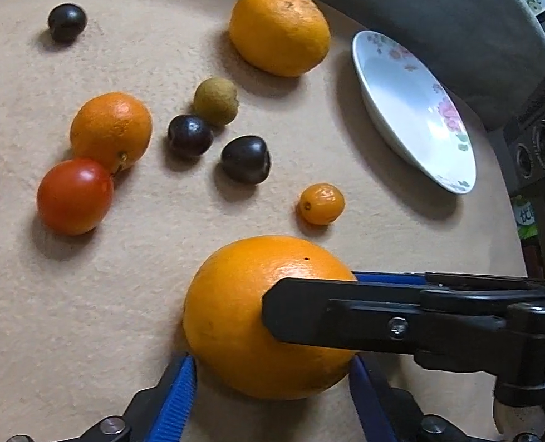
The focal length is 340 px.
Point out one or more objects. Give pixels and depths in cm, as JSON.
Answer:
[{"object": "white floral plate", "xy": [413, 123], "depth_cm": 28.8}]

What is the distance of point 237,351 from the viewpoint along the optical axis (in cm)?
10.0

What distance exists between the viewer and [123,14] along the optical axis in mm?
158

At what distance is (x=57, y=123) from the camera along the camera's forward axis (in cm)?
12.2

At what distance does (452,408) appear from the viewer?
0.655ft

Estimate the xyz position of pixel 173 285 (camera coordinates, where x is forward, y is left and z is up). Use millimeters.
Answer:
(128, 39, -25)

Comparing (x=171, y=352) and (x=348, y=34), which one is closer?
(x=171, y=352)

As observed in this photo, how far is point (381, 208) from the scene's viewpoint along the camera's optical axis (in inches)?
8.47

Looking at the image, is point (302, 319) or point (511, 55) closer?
point (302, 319)

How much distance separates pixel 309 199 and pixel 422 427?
0.403 feet

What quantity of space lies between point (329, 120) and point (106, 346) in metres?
0.182

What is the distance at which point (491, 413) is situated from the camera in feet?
0.755

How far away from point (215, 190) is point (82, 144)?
2.47 inches

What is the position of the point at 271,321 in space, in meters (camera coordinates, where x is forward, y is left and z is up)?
(0.095, 0.000, -0.029)

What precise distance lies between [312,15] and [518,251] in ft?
1.216

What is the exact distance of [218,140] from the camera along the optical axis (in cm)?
16.3

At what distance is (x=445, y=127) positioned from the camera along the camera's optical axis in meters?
0.303

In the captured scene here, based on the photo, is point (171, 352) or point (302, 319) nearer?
point (302, 319)
